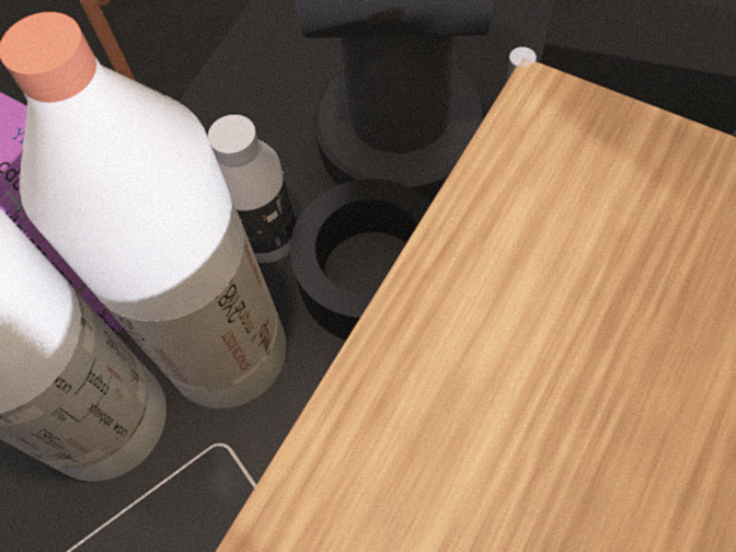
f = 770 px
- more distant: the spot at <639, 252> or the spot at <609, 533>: spot at <639, 252>
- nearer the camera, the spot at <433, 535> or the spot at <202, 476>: spot at <433, 535>
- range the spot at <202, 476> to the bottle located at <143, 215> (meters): 0.243
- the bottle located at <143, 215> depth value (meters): 0.327
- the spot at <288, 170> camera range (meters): 0.627
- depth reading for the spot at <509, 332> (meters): 0.310
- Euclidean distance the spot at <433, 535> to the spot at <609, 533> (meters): 0.063
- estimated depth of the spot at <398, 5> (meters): 0.438
